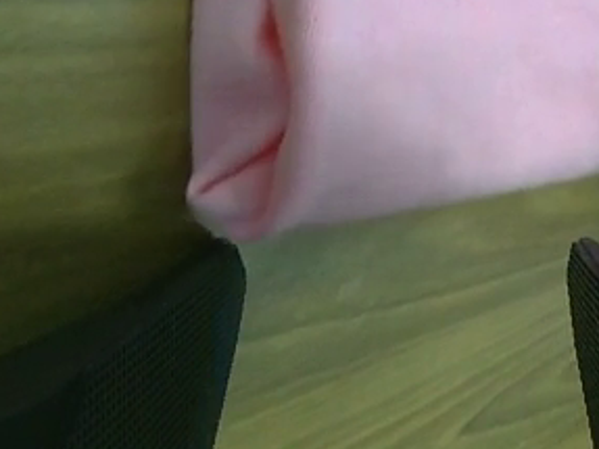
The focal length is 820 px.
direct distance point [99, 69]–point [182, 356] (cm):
4.5
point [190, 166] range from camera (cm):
14.5
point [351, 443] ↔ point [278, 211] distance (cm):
8.3
